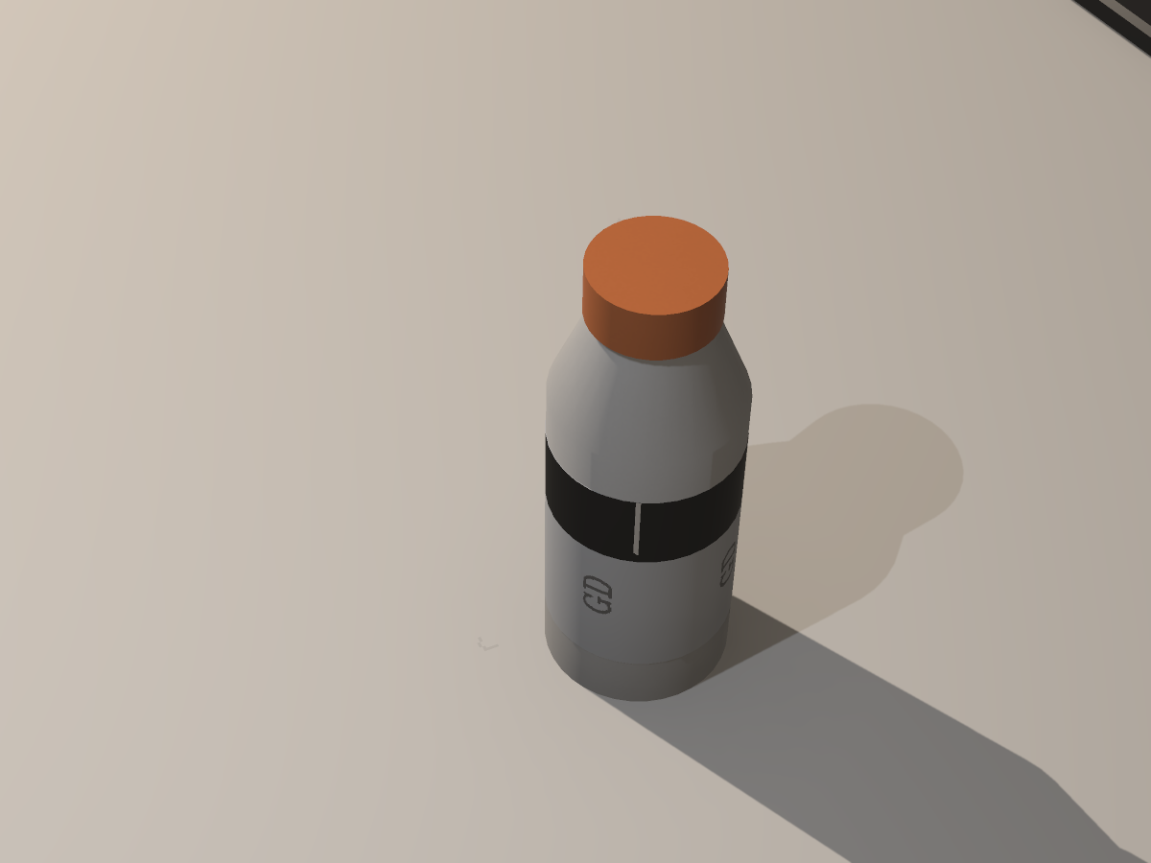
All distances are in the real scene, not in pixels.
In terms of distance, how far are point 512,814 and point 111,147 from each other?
266 millimetres

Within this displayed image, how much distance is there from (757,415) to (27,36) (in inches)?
10.83

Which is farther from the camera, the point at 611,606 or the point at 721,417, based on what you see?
the point at 611,606

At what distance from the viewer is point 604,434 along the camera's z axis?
18.40 inches

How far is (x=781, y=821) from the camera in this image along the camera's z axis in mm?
507

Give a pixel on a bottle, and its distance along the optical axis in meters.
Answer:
(645,465), 0.468 meters

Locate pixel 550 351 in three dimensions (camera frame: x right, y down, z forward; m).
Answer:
(-0.007, -0.022, 0.610)

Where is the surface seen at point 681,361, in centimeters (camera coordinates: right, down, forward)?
(2.2, -1.4, 45.9)

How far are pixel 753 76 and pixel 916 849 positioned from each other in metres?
0.28

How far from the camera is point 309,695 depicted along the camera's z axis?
1.738 ft

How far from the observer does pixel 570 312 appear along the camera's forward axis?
62.0cm

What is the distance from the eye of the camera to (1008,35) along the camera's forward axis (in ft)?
2.33

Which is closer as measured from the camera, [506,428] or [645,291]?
[645,291]

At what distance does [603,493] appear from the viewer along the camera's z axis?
0.48 metres

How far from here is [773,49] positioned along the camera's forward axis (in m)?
0.70

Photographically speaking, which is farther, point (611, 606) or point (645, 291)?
point (611, 606)

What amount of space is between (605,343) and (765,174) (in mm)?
218

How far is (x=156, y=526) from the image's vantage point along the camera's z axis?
565mm
